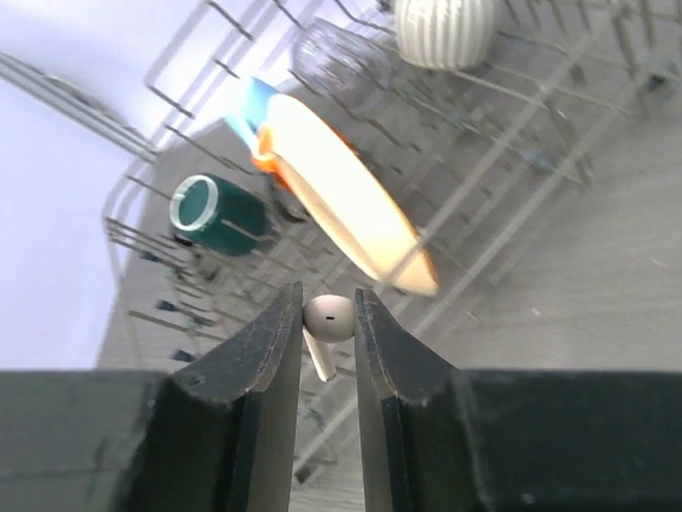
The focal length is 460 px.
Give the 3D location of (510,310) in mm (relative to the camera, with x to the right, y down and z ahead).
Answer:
(143, 46, 395)

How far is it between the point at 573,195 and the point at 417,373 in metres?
0.375

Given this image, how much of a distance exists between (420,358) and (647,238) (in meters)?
0.344

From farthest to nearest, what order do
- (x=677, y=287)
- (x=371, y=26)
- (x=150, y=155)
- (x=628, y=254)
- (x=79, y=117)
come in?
(x=150, y=155)
(x=79, y=117)
(x=371, y=26)
(x=628, y=254)
(x=677, y=287)

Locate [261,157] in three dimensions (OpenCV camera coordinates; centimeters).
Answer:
(-8.4, -10.4, 48.6)

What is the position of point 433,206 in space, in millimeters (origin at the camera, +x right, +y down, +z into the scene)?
(94, -51, 471)

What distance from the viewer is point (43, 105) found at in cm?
84.8

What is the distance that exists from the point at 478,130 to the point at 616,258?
18.1cm

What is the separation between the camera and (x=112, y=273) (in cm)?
88.9

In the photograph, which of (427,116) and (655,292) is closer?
(655,292)

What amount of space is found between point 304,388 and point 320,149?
0.285 metres

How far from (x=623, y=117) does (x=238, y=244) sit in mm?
423

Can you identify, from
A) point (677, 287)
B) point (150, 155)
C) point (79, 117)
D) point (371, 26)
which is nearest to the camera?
point (677, 287)

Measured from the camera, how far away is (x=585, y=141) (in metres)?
0.406

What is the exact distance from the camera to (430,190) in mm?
482

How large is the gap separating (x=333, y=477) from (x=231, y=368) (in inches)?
15.86

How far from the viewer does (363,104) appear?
0.531m

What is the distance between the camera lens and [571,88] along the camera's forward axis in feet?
1.392

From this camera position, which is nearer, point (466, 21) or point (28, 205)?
point (466, 21)

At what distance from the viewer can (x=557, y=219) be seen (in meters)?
0.398

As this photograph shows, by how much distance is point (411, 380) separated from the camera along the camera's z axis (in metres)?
0.076

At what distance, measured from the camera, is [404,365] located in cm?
8.3

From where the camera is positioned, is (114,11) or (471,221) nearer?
(471,221)
